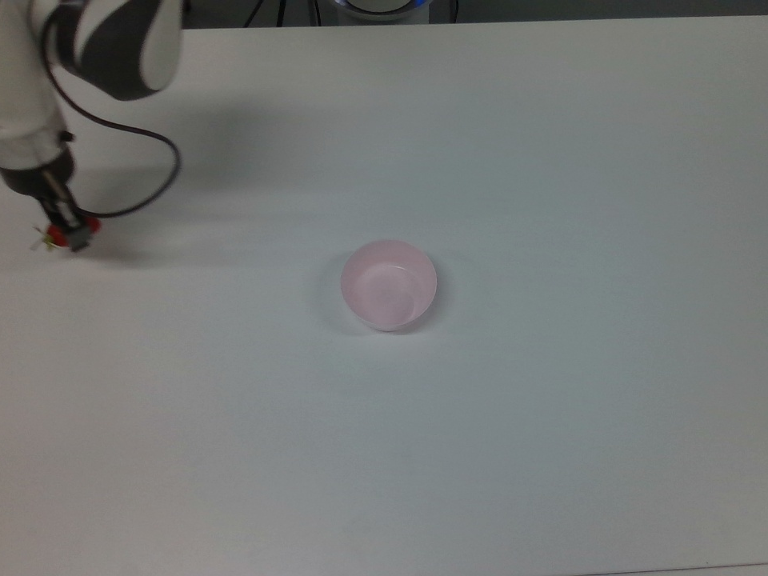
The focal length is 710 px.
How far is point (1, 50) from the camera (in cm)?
58.8
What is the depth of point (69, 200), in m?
0.777
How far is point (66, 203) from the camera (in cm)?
77.8
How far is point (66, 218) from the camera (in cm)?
77.4
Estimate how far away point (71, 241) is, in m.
0.800
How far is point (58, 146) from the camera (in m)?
0.709
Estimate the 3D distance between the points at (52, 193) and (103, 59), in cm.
19.5
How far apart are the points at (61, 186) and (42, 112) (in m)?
0.110
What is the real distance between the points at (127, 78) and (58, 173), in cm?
16.1
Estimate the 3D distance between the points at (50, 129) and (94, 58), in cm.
9.7
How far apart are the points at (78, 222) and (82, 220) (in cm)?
0.5
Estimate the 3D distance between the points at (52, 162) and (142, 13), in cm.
20.0
